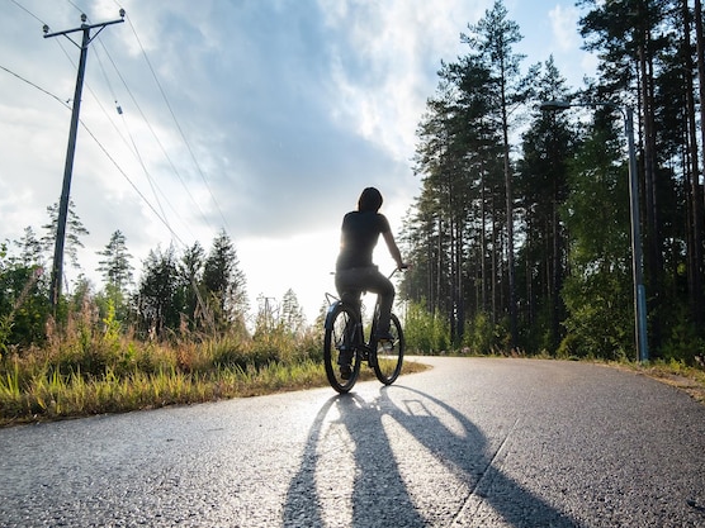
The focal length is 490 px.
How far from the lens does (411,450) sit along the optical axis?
9.49 feet

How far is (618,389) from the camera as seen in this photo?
5608 millimetres

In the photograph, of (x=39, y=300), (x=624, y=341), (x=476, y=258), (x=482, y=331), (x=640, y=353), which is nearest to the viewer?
(x=39, y=300)

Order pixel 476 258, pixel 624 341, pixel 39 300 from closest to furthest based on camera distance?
pixel 39 300
pixel 624 341
pixel 476 258

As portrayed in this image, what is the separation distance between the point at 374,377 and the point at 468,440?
4.60 meters

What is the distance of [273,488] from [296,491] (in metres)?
0.13

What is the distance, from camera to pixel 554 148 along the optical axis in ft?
114

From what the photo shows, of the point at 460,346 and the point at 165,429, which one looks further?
the point at 460,346

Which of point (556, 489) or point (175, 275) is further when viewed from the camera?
point (175, 275)

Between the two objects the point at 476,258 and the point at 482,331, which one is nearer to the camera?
the point at 482,331

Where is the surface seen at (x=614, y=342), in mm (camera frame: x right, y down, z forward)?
(10788, 3237, 19920)

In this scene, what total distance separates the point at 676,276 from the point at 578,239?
28.4ft

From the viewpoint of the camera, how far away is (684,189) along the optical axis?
30599mm

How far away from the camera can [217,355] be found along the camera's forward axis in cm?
815

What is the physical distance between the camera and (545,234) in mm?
42451

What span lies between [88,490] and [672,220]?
37.5 meters

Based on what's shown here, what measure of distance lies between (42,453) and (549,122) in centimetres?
3685

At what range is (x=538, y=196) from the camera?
4027 cm

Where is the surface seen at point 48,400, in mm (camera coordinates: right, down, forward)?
(-2739, 1237, 4493)

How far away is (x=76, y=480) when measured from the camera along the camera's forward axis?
2380 millimetres

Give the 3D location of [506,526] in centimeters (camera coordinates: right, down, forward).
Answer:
(57, 96, 179)

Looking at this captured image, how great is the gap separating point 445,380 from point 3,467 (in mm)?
5060

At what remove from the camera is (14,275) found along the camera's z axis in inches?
383
